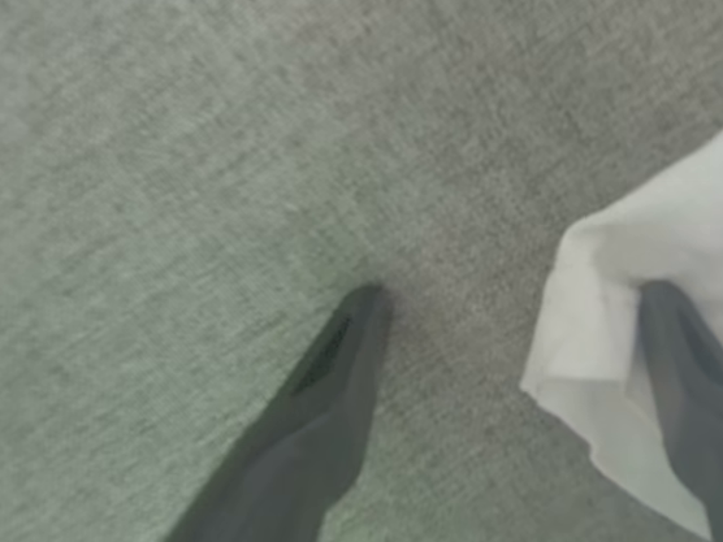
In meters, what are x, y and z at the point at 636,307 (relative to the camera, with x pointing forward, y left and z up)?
(0.089, -0.040, -0.006)

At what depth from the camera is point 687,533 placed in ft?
0.294

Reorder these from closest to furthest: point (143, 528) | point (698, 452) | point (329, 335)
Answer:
point (698, 452) → point (329, 335) → point (143, 528)

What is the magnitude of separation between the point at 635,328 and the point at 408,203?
0.038 metres

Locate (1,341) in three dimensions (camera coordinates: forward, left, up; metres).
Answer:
(0.113, 0.053, -0.011)

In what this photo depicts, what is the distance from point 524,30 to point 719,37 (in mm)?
26

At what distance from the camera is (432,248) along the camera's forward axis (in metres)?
0.090

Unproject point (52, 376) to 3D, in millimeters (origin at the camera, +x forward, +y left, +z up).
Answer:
(112, 46, -16)

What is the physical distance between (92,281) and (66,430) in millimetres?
26

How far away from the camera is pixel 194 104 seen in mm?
94

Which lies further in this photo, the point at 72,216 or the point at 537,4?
the point at 72,216

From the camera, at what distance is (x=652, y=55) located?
7.8cm

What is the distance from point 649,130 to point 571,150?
1.1 centimetres

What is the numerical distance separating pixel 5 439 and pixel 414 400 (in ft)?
0.219

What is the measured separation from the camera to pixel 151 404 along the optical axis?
0.108m

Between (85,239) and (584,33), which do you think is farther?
(85,239)

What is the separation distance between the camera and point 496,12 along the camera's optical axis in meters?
0.080

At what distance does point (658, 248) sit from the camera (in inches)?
3.42

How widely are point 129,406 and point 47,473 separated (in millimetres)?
21

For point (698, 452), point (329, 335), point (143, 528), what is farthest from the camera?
point (143, 528)

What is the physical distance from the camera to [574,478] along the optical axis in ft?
0.303

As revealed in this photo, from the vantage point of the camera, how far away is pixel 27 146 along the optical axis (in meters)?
0.103

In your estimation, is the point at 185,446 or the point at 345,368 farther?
the point at 185,446
